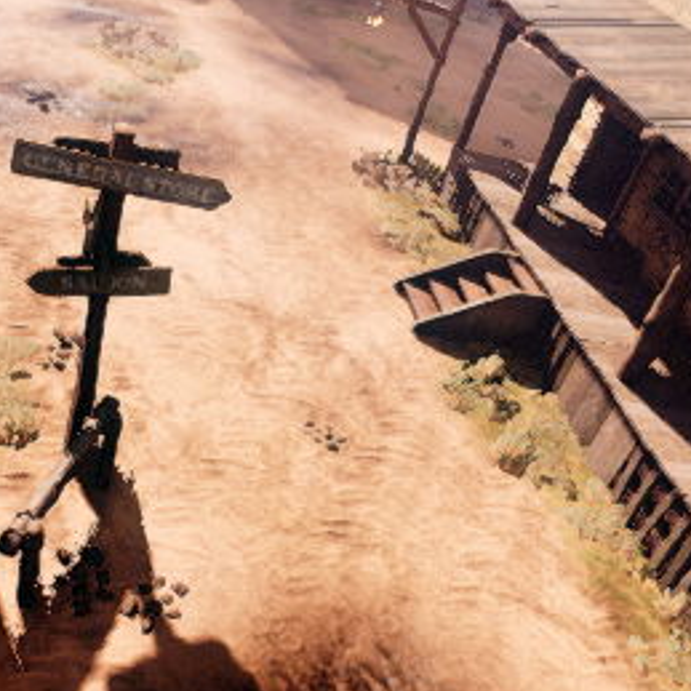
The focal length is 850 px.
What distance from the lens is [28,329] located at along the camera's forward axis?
961 centimetres

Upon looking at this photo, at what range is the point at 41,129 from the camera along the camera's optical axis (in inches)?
551

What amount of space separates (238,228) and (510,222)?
432 centimetres

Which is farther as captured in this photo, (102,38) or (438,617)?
(102,38)

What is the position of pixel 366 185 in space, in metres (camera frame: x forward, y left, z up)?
(15.79, -0.35, 2.92)

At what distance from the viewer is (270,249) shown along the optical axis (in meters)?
12.9

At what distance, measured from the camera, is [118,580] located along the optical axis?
7193 millimetres

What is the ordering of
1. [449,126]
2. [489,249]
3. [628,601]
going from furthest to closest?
[449,126]
[489,249]
[628,601]

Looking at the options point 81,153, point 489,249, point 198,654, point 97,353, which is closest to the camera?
point 81,153

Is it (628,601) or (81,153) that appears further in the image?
(628,601)

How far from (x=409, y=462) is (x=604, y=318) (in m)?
3.91

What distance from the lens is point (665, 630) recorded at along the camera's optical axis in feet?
28.7

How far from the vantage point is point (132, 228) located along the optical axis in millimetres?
12200

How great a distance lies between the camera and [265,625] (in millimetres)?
7295

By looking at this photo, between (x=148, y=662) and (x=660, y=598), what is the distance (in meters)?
5.36

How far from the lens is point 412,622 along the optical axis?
25.7 feet

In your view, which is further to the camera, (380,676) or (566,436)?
(566,436)

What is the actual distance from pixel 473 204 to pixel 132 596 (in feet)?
33.0

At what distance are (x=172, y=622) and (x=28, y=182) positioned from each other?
310 inches

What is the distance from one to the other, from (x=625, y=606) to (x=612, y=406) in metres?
2.54

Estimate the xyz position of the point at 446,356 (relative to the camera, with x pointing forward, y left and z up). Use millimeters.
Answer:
(11903, -1363, -163)

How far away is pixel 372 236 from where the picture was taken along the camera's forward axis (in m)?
14.3

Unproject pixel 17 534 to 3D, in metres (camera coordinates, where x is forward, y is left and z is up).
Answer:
(6.15, 2.44, -1.41)
